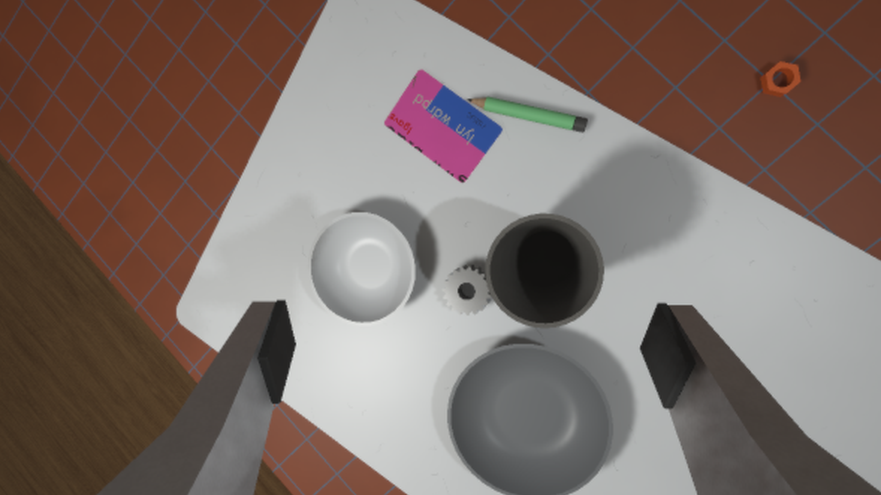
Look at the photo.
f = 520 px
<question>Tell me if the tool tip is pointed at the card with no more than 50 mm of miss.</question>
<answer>nope</answer>
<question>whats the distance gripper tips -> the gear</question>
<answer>about 286 mm</answer>
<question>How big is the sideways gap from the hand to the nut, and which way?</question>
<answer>232 mm to the right</answer>
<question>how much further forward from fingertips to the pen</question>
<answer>about 288 mm</answer>
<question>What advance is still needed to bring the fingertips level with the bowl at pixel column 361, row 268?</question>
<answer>about 252 mm</answer>
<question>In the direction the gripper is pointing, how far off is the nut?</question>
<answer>about 272 mm</answer>
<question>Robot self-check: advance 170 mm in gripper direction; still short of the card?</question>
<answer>yep</answer>
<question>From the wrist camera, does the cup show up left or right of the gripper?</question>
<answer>right</answer>
